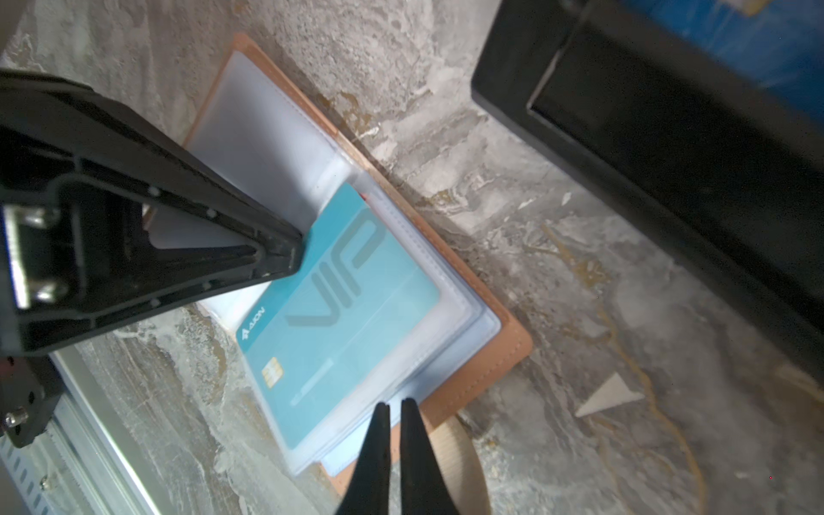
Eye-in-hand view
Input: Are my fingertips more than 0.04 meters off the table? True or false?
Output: False.
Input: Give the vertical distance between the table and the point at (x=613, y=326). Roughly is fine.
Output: 0.00 meters.
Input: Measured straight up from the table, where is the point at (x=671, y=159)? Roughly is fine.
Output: 0.04 meters.
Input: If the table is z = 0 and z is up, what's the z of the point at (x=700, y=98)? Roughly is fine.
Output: 0.04 meters.
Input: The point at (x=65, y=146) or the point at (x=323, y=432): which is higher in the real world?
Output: The point at (x=65, y=146).
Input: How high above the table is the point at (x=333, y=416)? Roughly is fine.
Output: 0.02 meters.
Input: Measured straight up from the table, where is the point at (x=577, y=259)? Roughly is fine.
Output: 0.00 meters.
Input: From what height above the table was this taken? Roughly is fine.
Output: 0.11 meters.
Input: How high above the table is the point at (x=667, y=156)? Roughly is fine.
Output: 0.04 meters.
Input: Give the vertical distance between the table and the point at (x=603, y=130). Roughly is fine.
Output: 0.03 meters.
